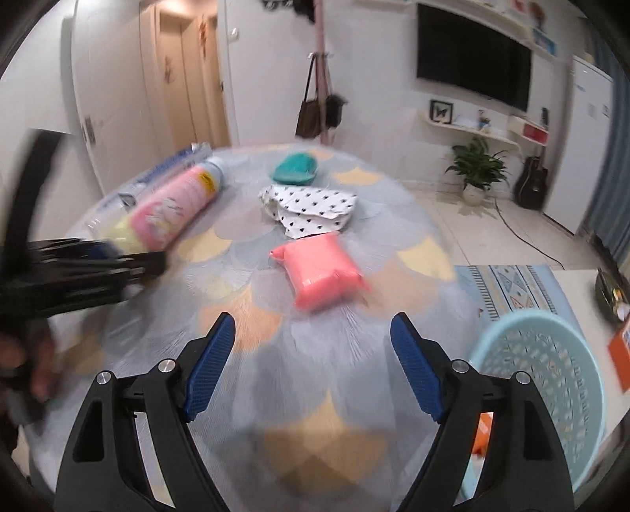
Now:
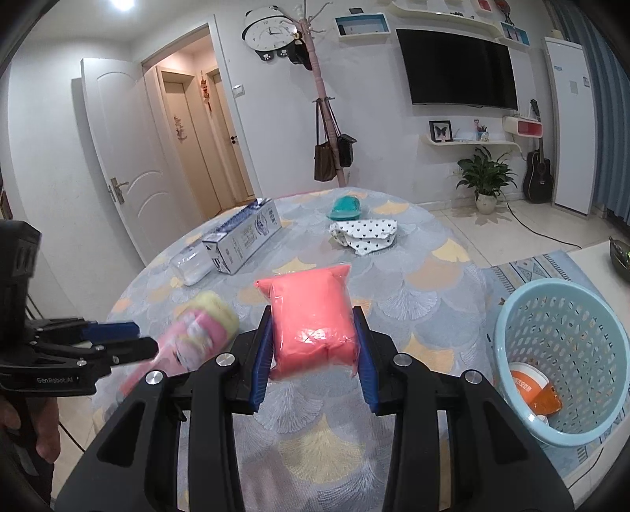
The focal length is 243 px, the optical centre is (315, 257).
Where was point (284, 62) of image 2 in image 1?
[288, 12]
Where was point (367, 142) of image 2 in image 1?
[360, 106]
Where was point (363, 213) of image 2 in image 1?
[318, 178]
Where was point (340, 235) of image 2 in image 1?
[272, 205]
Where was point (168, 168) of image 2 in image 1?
[149, 109]
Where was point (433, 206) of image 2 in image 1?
[417, 186]
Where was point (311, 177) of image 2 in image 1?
[292, 133]
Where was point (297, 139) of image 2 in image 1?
[286, 92]
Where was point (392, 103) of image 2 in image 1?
[395, 73]
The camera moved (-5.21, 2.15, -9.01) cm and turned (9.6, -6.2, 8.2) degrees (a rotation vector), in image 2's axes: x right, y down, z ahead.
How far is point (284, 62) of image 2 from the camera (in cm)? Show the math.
Same point in image 1: (288, 12)
Lens distortion: too large to triangulate
Estimated depth ~ 134.9 cm
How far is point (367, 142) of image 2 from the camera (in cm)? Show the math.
Same point in image 1: (360, 106)
Lens distortion: too large to triangulate
Estimated depth ~ 166.2 cm
